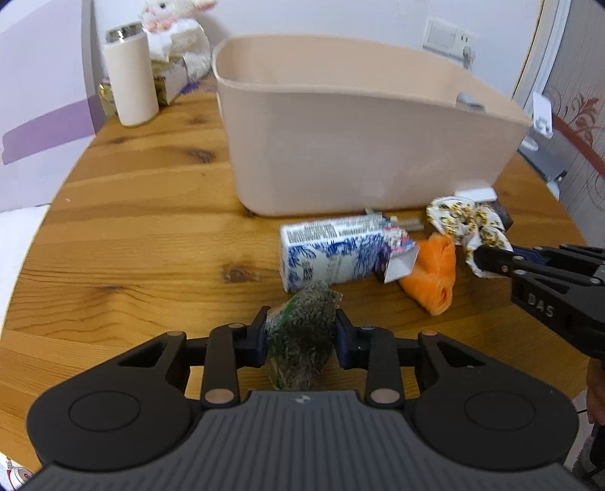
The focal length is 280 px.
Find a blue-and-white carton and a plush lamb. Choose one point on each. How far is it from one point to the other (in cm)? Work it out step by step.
Blue-and-white carton: at (329, 250), depth ≈ 16.8 cm
Plush lamb: at (174, 22), depth ≈ 34.1 cm
Gap across the image ≈ 46.9 cm
Depth gap = 34.1 - 16.8 = 17.3 cm
Total distance = √(gap across the image² + depth gap²) = √(46.9² + 17.3²) = 50.0 cm
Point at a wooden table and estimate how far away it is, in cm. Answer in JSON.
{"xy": [132, 234], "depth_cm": 21.3}
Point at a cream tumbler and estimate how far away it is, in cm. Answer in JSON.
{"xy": [130, 81], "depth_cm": 27.6}
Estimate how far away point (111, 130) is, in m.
0.325
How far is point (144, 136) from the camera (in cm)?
31.1
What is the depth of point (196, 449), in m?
0.041
